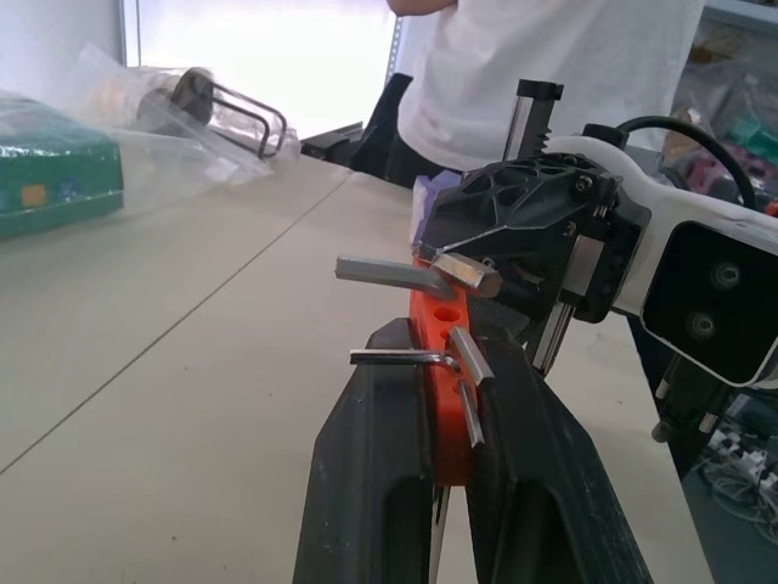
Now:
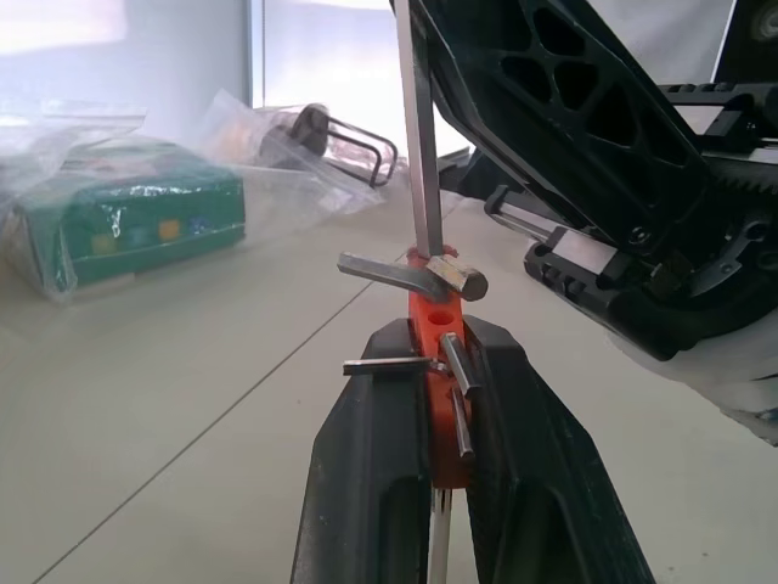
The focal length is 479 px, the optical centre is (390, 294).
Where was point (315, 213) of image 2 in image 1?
[200, 183]
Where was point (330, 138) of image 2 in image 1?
[215, 105]
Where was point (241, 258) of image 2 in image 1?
[119, 227]
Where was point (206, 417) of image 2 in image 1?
[86, 388]
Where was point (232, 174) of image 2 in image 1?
[107, 138]
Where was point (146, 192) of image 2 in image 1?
[4, 153]
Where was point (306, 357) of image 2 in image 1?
[193, 325]
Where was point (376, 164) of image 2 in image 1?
[264, 135]
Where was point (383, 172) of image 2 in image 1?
[272, 143]
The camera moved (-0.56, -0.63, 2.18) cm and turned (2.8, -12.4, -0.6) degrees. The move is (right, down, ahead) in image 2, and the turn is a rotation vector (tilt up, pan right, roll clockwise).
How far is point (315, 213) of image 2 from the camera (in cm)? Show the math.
In image 1: (200, 183)
Lens distortion: small
Without the rotation = (200, 183) rotated by (-2.8, 12.4, 0.6) degrees = (314, 212)
Parallax in x = 314 - 315 = -1 px, too small to triangulate
Depth ≈ 56.4 cm
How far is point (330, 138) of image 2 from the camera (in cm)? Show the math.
In image 1: (215, 105)
Lens distortion: small
Without the rotation = (215, 105) rotated by (-2.8, 12.4, 0.6) degrees = (329, 139)
Parallax in x = 329 - 330 = -1 px, too small to triangulate
Depth ≈ 64.0 cm
